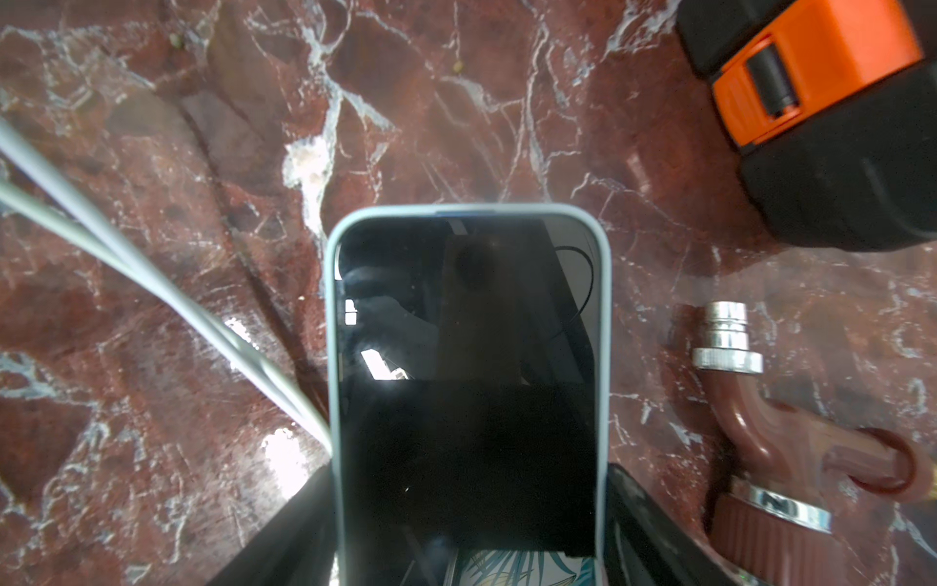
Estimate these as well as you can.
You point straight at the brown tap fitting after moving 11 centimetres to the right and 4 centimetres down.
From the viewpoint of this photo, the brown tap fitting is 12 centimetres away.
